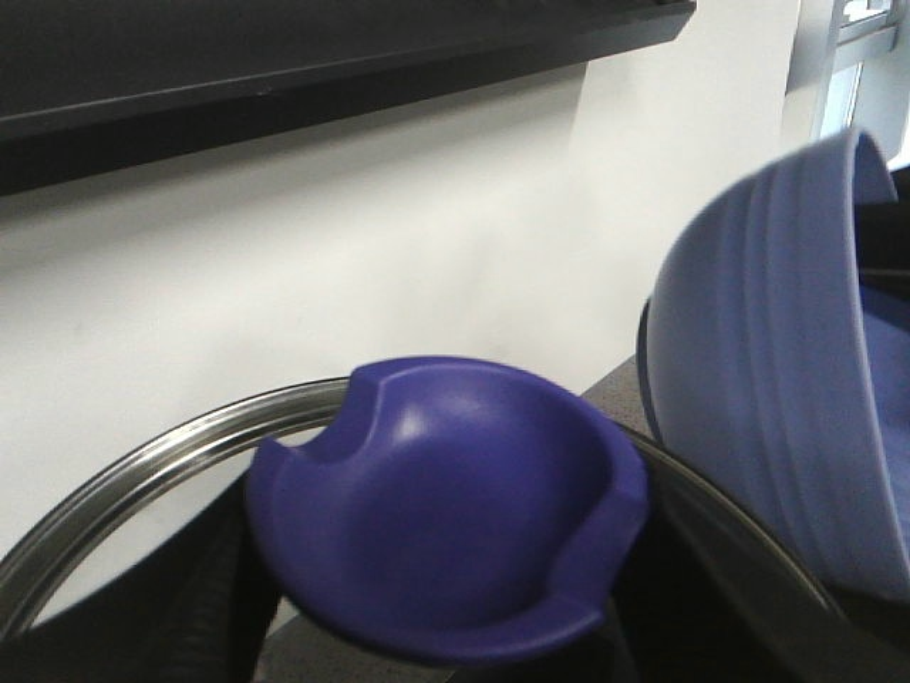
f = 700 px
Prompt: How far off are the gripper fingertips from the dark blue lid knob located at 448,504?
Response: The distance separating the dark blue lid knob located at 448,504 from the fingertips is 1.1 cm.

